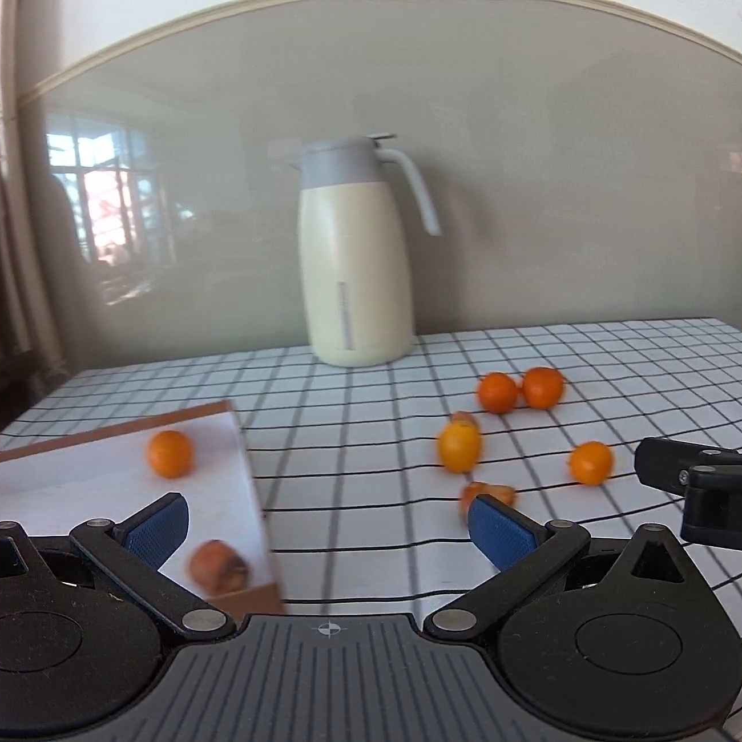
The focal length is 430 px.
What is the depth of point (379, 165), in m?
0.446
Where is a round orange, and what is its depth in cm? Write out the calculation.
Pixel: (169, 452)
Edge pixels: (169, 430), (169, 478)
Size in pixels = 478 − 430 = 48 px
True size ≈ 3.8 cm
Distance = focal length × true size / size in pixels = 430 × 3.8 / 48 = 34.0 cm
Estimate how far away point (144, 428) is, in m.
0.341
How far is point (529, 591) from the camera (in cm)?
6.6
